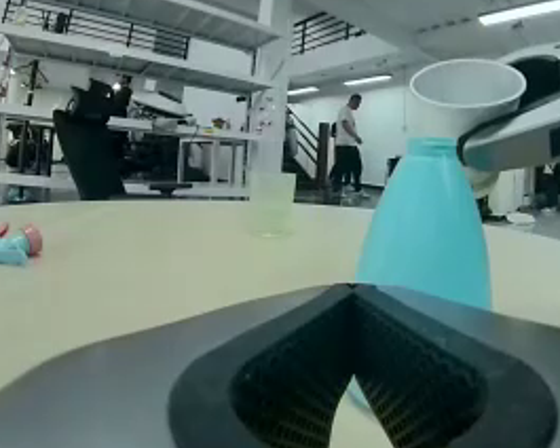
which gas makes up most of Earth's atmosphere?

nitrogen

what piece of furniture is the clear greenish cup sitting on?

the pale round table

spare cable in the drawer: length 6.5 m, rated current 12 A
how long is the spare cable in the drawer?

The spare cable is 6.5 m long.

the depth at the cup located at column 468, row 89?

19.6 centimeters

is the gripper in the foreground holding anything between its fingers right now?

No, nothing is gripped between the foreground fingers.

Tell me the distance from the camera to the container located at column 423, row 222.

14.5 centimeters

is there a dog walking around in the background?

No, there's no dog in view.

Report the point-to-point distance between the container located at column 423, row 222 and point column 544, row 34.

515.1 centimeters

